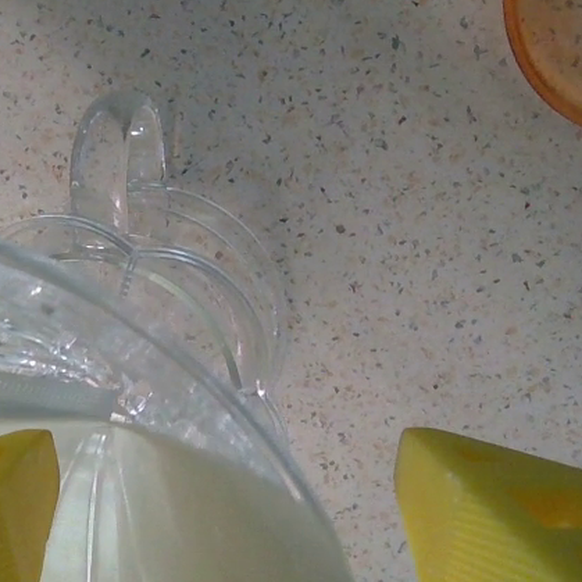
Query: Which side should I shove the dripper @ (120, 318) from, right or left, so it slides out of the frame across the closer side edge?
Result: right
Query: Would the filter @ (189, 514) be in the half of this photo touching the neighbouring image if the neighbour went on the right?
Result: no
